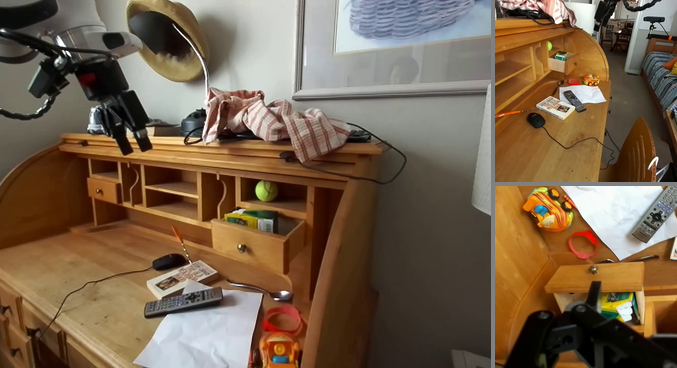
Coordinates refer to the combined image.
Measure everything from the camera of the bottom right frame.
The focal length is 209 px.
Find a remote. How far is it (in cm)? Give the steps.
Position in the image: (664, 206)
Edges: (654, 200), (671, 214)
Span in the image = √((671 - 654)² + (214 - 200)²) = 22 px
Actual span ≈ 5.3 cm
Distance from the camera = focal length · actual span / span in the image = 209 · 5.3 / 22 = 50.4 cm
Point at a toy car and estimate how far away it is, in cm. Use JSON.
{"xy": [550, 214], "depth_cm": 53.2}
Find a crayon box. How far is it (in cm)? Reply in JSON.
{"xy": [611, 305], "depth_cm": 43.0}
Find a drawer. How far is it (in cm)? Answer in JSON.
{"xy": [613, 277], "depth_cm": 43.2}
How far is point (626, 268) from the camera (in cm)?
45.0
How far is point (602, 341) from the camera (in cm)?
9.0
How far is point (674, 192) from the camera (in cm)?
49.0
